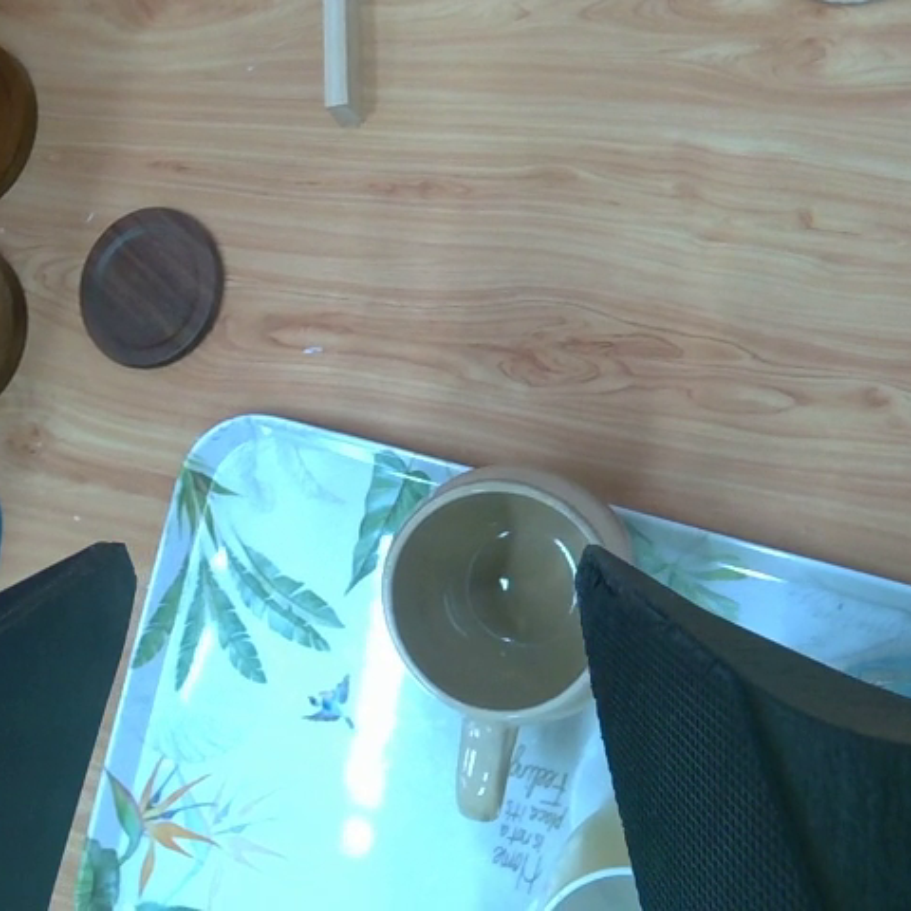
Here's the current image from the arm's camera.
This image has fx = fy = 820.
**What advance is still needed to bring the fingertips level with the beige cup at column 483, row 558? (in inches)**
Roughly 4.1 in.

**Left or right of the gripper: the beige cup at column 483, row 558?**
That's right.

